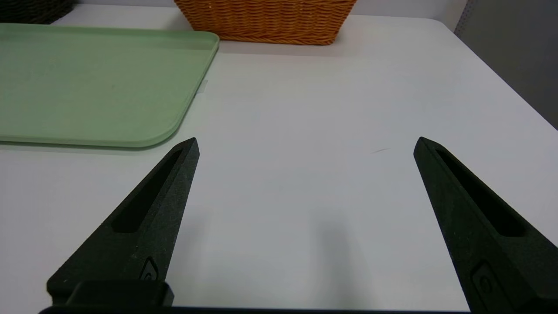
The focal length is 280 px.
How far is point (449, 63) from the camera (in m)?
0.414
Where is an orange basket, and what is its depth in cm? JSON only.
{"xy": [303, 22], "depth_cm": 41.3}
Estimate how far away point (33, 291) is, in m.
0.173
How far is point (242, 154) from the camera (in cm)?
26.4
